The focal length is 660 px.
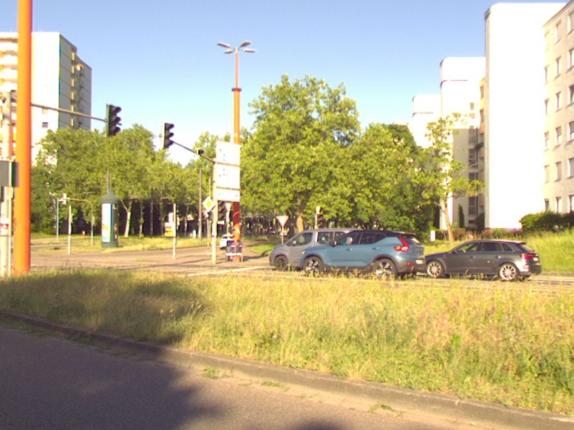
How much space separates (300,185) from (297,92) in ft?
33.9

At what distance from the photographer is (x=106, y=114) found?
24573mm

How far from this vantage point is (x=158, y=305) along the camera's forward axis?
9513 millimetres

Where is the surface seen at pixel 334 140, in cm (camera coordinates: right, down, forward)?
(441, -686, 6261)

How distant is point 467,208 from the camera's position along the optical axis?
78025mm

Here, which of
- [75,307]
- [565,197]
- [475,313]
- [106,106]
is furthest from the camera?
[565,197]

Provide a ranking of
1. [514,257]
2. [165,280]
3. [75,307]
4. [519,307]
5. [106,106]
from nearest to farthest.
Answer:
[519,307], [75,307], [165,280], [514,257], [106,106]

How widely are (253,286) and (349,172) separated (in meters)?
50.4

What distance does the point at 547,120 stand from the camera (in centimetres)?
5576

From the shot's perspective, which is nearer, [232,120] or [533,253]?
[533,253]

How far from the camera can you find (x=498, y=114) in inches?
2285

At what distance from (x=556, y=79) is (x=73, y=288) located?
51.1 m

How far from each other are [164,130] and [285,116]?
31666 mm

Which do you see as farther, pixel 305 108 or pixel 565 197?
pixel 305 108

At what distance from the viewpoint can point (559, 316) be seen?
5.94m

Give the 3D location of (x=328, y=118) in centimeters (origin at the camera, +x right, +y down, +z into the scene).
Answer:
(374, -846, 5929)

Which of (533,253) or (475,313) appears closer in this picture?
(475,313)

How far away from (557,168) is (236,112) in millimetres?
29148

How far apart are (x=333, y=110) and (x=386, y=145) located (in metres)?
5.94

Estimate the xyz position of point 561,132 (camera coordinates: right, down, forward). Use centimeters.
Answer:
(2171, -638, 5281)

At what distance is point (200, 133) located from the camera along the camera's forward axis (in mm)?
78077

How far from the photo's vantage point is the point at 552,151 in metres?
54.8

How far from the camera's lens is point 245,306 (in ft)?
31.0
